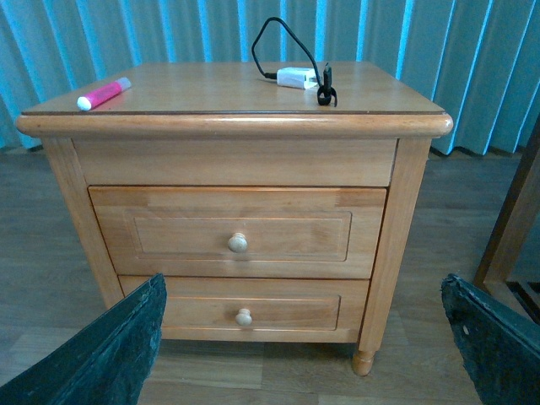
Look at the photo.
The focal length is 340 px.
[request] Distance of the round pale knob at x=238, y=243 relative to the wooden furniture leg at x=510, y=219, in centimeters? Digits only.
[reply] 55.6
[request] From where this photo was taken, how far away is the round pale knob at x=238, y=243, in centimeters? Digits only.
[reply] 42.8
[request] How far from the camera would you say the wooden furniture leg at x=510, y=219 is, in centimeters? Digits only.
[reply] 64.9
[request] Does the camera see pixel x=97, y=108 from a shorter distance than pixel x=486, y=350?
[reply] nope
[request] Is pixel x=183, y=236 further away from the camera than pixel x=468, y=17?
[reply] nope
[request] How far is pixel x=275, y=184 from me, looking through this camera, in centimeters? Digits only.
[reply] 40.7
